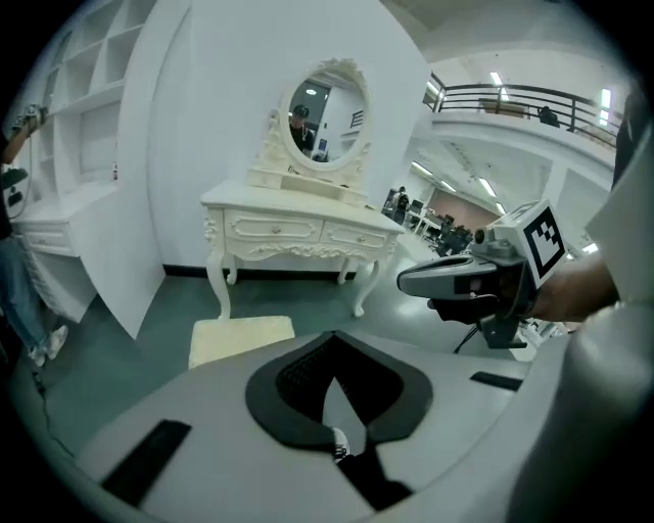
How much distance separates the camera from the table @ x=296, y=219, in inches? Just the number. 21.5
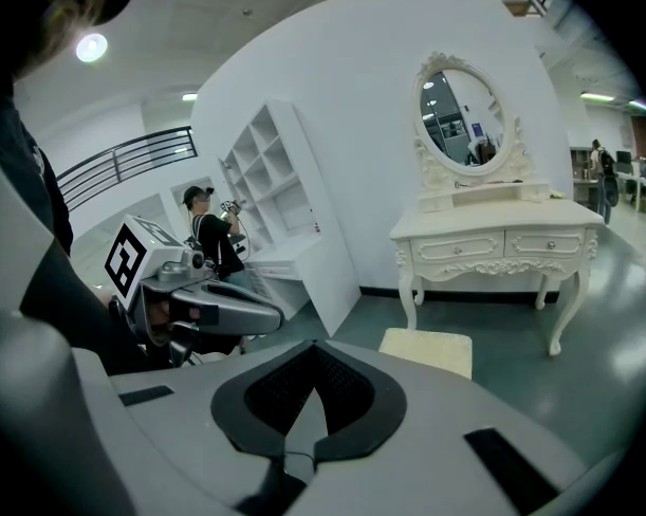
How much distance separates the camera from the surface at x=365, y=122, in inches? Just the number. 30.6
